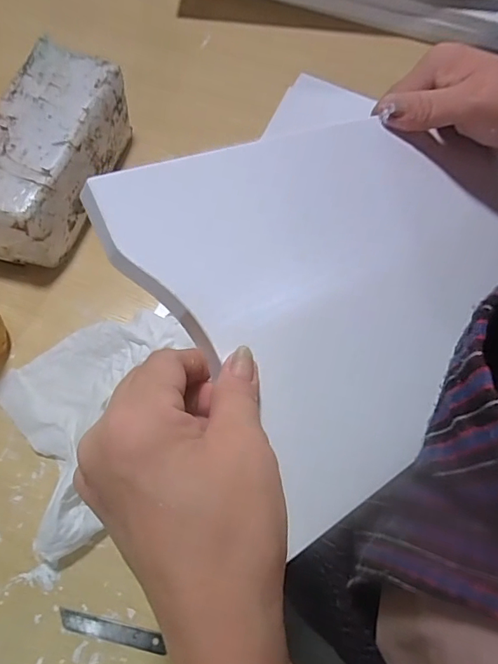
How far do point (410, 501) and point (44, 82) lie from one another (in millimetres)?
497

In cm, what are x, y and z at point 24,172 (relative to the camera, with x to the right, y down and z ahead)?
(-21.8, -14.5, 42.0)

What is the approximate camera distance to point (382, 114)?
0.311 meters

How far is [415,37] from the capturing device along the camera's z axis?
2.258ft

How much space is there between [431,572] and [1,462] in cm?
38.3

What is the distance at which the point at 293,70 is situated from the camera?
642mm

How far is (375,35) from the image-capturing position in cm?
69.5

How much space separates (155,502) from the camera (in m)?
0.143

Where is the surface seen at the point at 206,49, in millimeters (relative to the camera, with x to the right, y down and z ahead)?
(-70, -368, 654)

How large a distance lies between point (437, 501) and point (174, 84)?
0.597m

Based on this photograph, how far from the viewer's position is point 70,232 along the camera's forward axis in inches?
18.98

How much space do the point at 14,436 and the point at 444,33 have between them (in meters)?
0.725

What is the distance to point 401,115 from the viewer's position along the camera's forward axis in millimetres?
312

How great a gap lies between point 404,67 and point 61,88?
0.457 m

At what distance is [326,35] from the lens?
0.686 m

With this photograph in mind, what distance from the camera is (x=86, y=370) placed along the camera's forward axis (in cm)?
44.6

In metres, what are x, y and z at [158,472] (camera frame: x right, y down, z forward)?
(-0.032, 0.049, 0.146)
